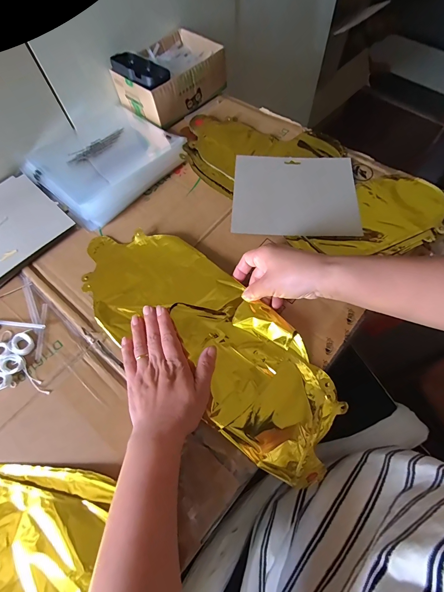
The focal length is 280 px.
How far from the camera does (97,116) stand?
0.58 m

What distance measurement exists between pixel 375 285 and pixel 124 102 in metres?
0.59

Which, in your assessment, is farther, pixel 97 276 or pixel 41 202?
pixel 41 202

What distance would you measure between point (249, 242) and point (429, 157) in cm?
181.0

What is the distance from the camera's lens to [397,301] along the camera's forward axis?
0.29 metres

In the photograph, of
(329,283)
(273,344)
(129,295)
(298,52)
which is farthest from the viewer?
(298,52)

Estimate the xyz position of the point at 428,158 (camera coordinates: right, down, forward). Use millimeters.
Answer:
(1183, -788, 1634)

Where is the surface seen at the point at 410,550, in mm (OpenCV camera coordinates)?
(133, 180, 201)

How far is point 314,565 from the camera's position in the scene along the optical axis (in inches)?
11.44

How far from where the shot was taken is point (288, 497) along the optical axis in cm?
37.0

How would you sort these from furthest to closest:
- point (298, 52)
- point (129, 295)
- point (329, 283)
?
point (298, 52), point (129, 295), point (329, 283)

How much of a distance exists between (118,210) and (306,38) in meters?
1.61

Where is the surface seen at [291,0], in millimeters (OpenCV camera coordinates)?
(322, -1361, 1312)

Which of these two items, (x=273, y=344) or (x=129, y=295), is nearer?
(x=273, y=344)

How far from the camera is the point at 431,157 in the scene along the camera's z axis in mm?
1624

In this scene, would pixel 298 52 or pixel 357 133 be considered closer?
pixel 298 52

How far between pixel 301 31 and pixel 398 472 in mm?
1883

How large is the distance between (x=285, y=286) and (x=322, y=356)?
0.373 ft

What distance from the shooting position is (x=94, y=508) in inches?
11.60

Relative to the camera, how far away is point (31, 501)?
11.83 inches

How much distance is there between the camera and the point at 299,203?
44.5cm

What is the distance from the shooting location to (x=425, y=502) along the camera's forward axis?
242mm

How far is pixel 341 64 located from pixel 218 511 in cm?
193.0
